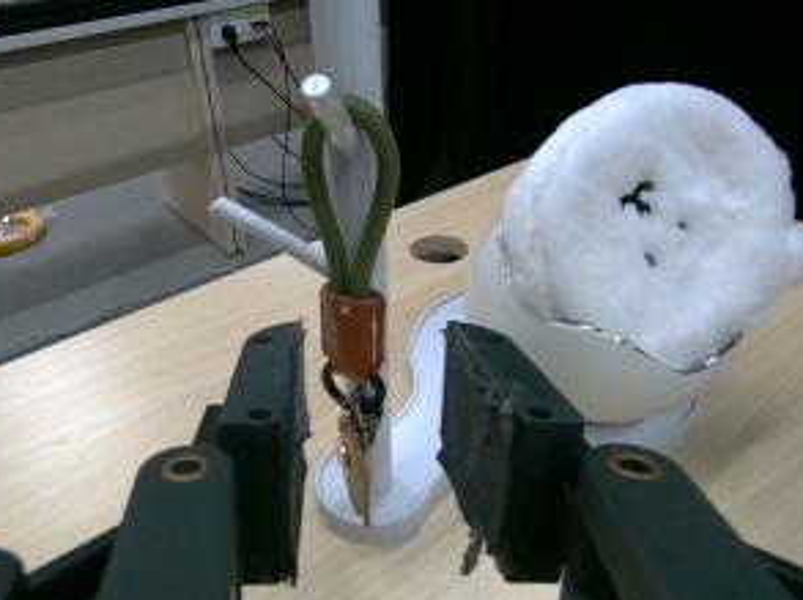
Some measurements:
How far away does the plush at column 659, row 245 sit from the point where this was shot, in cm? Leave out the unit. 27.6
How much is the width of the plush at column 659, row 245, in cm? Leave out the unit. 12.8
